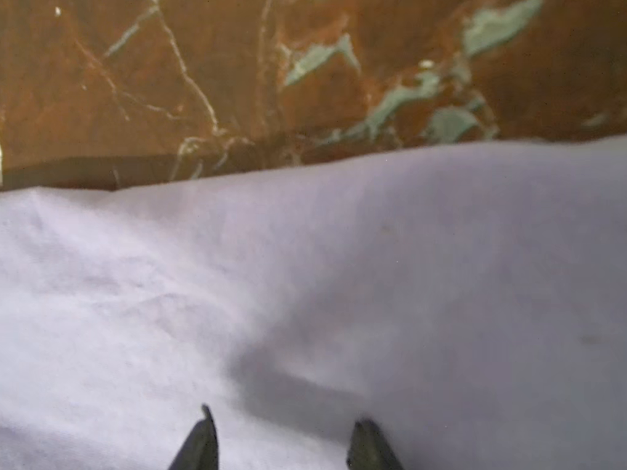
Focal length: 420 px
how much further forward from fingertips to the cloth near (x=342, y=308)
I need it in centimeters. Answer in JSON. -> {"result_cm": 0.9}
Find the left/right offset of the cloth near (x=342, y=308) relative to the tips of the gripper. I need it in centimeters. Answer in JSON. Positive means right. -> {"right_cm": 1.5}
